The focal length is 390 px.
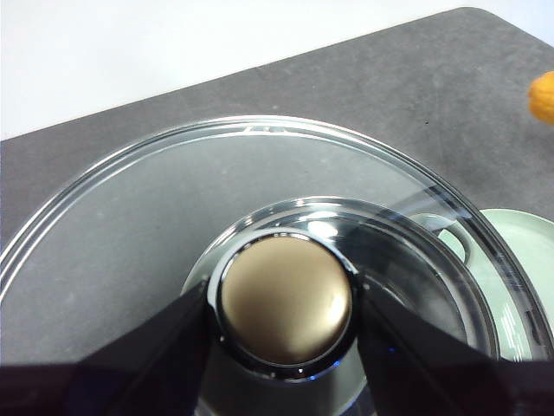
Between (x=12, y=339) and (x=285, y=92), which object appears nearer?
(x=12, y=339)

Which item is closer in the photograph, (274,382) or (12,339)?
(274,382)

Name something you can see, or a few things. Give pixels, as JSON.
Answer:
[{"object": "glass lid", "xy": [130, 224]}]

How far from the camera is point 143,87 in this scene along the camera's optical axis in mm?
692

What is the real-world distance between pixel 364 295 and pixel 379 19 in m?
0.880

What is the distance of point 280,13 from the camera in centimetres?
72.6

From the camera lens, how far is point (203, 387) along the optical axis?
115mm

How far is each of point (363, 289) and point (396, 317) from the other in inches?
0.75

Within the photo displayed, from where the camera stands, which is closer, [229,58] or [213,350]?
[213,350]

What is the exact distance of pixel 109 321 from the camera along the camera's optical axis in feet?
1.470

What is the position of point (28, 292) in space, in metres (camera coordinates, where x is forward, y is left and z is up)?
(0.472, 0.305, -0.100)

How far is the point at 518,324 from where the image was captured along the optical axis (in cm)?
16.7

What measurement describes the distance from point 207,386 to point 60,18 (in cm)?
62.3

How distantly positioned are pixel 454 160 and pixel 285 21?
1.320 feet

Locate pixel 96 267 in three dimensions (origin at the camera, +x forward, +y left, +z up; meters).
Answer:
(0.481, 0.227, -0.072)

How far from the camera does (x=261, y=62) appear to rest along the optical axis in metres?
0.779

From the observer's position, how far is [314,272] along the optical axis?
0.357ft

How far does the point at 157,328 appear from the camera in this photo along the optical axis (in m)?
0.094
